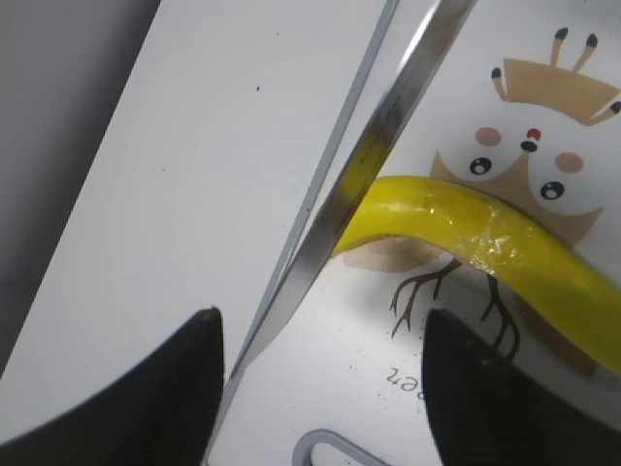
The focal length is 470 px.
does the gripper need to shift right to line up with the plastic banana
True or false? true
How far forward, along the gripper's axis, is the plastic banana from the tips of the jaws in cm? 12.0 centimeters
